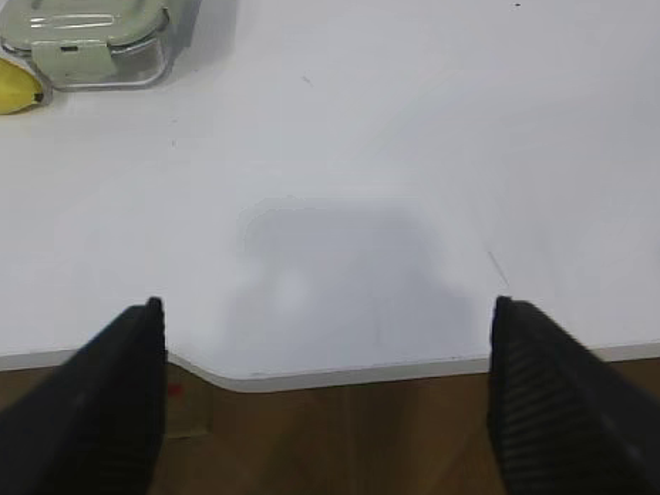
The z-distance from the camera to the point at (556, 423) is 9.3 cm.
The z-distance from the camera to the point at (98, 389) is 9.0 cm.
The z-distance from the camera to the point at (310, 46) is 44.5 cm.
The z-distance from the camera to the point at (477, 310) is 34.1 cm.
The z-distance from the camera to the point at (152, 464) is 11.6 cm.
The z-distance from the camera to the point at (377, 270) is 35.6 cm.
